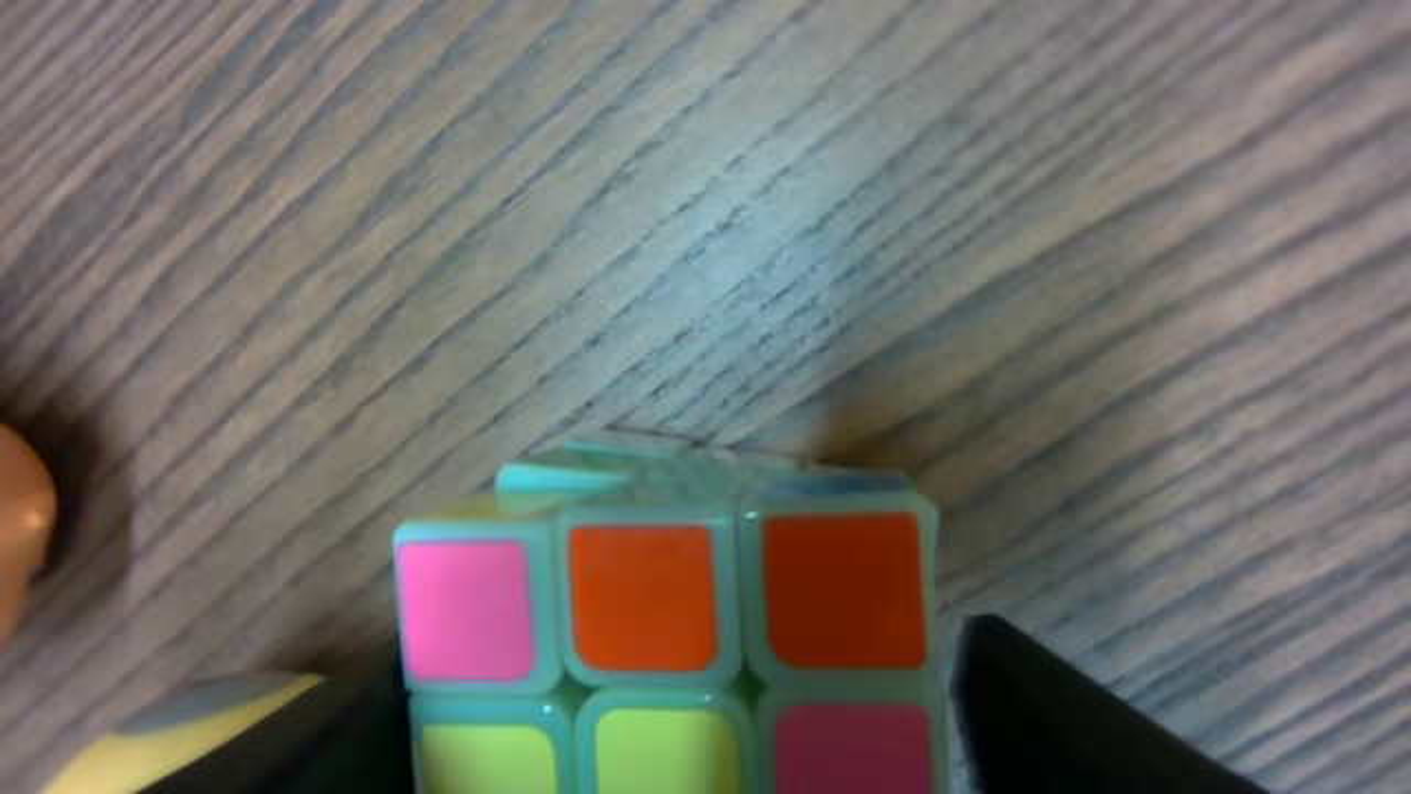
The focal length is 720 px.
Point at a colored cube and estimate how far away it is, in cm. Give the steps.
Pixel: (664, 739)
Edges: (578, 742), (755, 742)
Size in the image = 755 - 578 = 177 px
Physical size ≈ 1.8 cm
Distance from the camera = focal length * physical size / size in the image = 720 * 1.8 / 177 = 7.3 cm
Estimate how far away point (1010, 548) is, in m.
0.119
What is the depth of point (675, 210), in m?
0.126
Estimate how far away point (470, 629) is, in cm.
7.4
